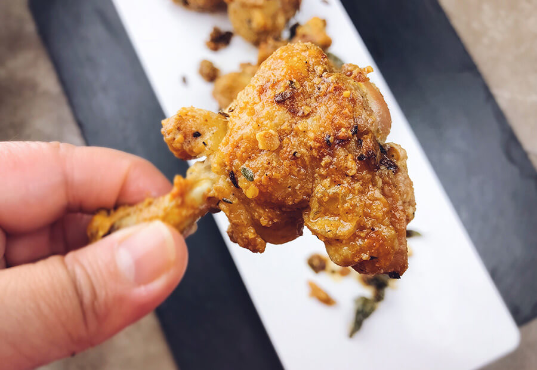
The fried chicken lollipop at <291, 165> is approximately 5 centimetres in width.
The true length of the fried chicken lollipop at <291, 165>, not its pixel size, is 8 centimetres.
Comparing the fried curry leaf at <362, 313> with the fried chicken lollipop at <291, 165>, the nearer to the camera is the fried chicken lollipop.
